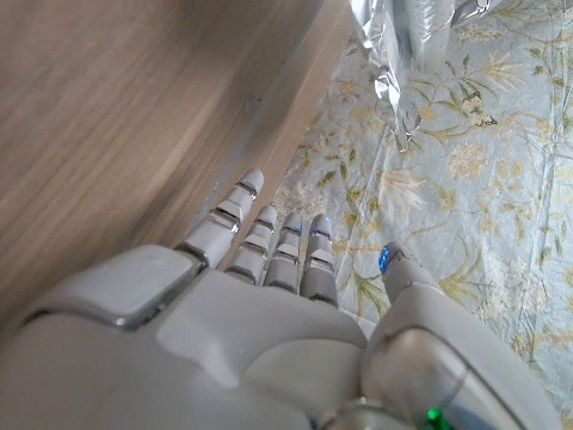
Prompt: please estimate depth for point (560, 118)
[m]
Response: 0.558

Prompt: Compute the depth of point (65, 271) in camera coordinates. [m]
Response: 0.134

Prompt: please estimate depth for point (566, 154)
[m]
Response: 0.534

